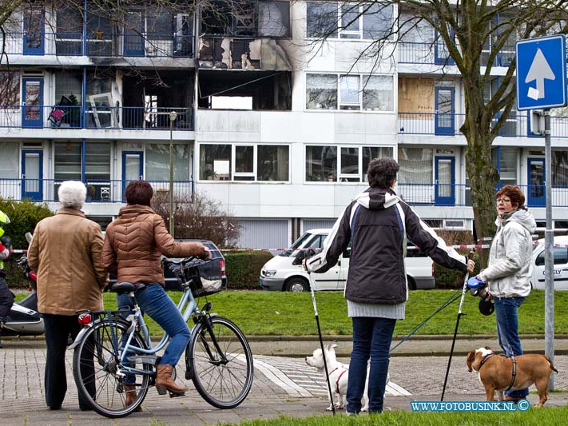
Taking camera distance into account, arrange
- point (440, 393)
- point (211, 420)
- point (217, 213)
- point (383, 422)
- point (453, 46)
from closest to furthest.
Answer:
point (383, 422) < point (211, 420) < point (440, 393) < point (453, 46) < point (217, 213)

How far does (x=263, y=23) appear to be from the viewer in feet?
125

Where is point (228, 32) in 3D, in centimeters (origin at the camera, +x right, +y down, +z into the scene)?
(-237, -765, 3831)

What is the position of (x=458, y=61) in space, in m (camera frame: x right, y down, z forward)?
(4.28, -3.71, 22.13)

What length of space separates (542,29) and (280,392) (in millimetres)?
13510

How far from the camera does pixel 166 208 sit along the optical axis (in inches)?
1313

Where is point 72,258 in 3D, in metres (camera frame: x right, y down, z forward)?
(-1.82, 0.39, 7.77)

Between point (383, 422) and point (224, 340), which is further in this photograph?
point (224, 340)

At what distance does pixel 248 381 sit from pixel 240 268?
66.0ft

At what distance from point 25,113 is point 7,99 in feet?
3.59

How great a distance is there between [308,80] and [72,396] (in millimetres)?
30779

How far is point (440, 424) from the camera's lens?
239 inches

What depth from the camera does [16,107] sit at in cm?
3855

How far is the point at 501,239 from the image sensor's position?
8823 millimetres

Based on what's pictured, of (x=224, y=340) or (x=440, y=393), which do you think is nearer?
(x=224, y=340)

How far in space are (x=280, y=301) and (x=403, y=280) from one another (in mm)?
12760

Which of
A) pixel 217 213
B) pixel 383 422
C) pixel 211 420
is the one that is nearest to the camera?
pixel 383 422

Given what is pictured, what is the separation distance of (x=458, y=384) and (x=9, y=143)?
32506 millimetres

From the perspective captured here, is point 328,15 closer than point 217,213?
Yes

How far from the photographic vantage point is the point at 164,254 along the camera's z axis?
7.55 m

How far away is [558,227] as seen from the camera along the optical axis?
1713 inches

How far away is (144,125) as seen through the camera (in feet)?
128

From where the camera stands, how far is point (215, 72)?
38.6m
